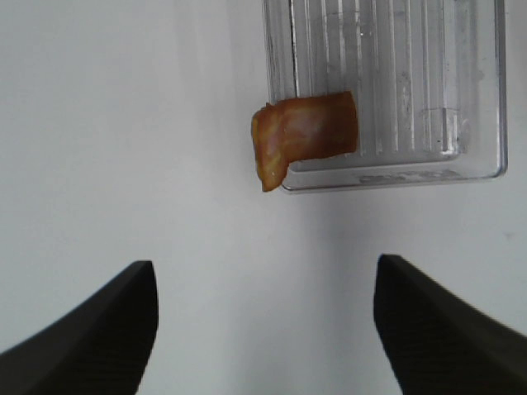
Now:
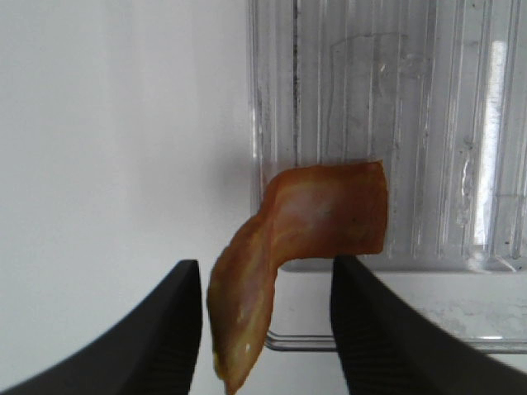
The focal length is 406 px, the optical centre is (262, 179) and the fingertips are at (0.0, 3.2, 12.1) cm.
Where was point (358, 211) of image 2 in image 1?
[338, 124]
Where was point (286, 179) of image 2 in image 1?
[290, 104]
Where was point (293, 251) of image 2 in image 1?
[299, 154]
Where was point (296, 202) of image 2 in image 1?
[298, 121]
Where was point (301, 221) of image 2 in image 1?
[303, 134]
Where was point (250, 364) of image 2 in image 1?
[275, 185]
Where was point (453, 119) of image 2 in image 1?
[393, 61]
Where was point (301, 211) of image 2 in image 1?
[302, 128]
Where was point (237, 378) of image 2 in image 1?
[269, 184]
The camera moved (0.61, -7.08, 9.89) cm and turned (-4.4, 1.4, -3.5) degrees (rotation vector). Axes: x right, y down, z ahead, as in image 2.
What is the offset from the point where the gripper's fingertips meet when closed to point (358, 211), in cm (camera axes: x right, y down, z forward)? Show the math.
Match in image 1: (338, 124)
Lens distortion: small
With the camera's turn undone = (338, 124) rotated by (4.4, -1.4, 3.5) degrees = (333, 97)
Disparity in y = 97 - 211 = -114 px
Pixels from centre = 97 - 179 = -82 px
Depth = (focal length * move down - pixels from centre * move ahead) / disparity = (406 * (-7.08) - (-82) * 9.89) / (-114) = (-2874.48 - (-810.98)) / (-114) = -2063.5 / (-114) = 18.1 cm
Right of the camera = (x - centre x) * depth / focal length = (358 - 262) * 18.1 / 406 = 4.3 cm
Down from the camera = (y - centre y) * depth / focal length = (211 - 179) * 18.1 / 406 = 1.4 cm
Offset = (right, down, depth) - fingertips = (4.3, 1.4, 18.1) - (0.0, 3.2, 12.1) = (4.3, -1.8, 6.0) cm
Between the fingers? no
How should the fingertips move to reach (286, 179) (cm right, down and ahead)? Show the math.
Match in image 1: (290, 104)
Lens distortion: small
With the camera's turn undone = (290, 104) rotated by (4.4, -1.4, 3.5) degrees = (286, 73)
Disparity in y = 73 - 179 = -106 px
Pixels from centre = 73 - 179 = -106 px
Depth = (focal length * move down - pixels from centre * move ahead) / disparity = (406 * (-7.08) - (-106) * 9.89) / (-106) = (-2874.48 - (-1048.34)) / (-106) = -1826.14 / (-106) = 17.2 cm
Right of the camera = (x - centre x) * depth / focal length = (286 - 262) * 17.2 / 406 = 1.0 cm
Down from the camera = (y - centre y) * depth / focal length = (179 - 179) * 17.2 / 406 = 0.0 cm
Offset = (right, down, depth) - fingertips = (1.0, 0.0, 17.2) - (0.0, 3.2, 12.1) = (1.0, -3.2, 5.1) cm
Between the fingers? no
